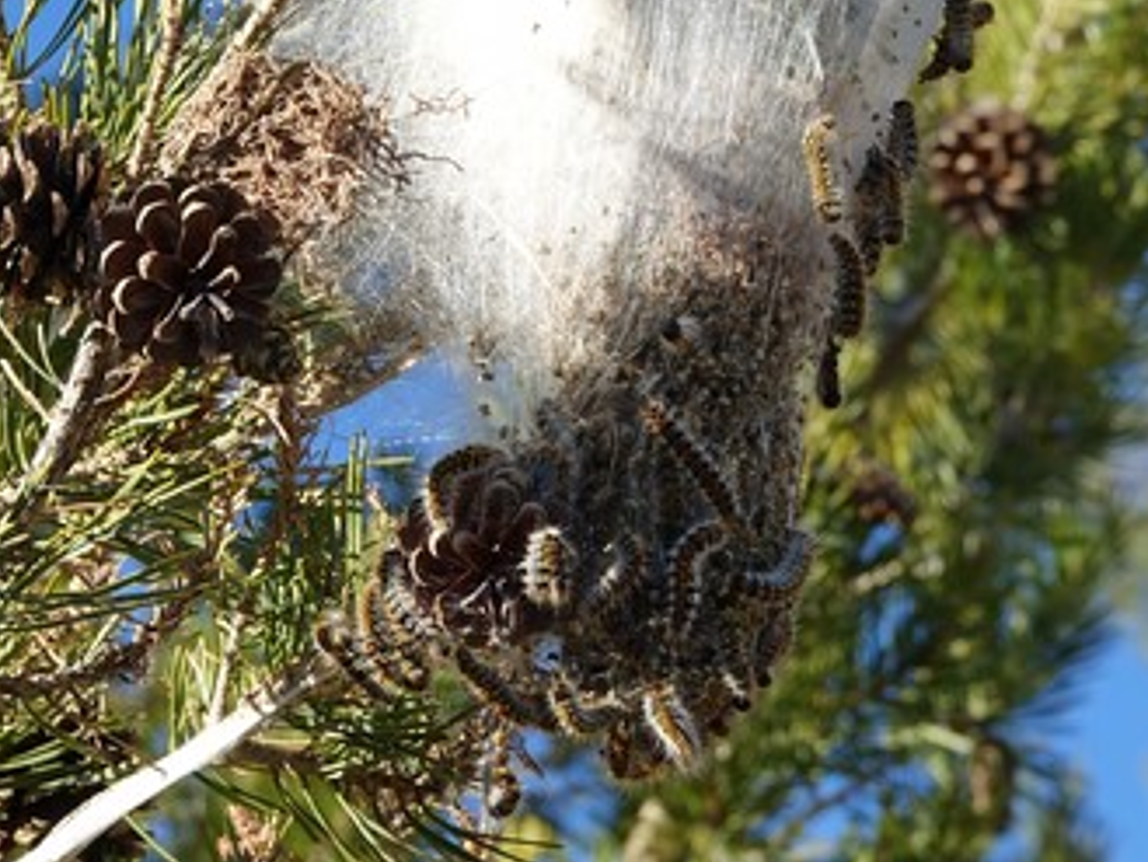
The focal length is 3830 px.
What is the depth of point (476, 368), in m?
1.012
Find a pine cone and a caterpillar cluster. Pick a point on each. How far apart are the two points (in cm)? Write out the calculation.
Pine cone: pixel (472, 546), depth ≈ 92.2 cm
Caterpillar cluster: pixel (612, 546), depth ≈ 95.1 cm
Gap in the image plane ≈ 3.4 cm
Depth gap = 95.1 − 92.2 = 2.9 cm
Straight-line distance = √(gap in the image plane² + depth gap²) = √(3.4² + 2.9²) = 4.5 cm
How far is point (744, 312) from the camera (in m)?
1.002
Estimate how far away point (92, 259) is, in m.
0.885
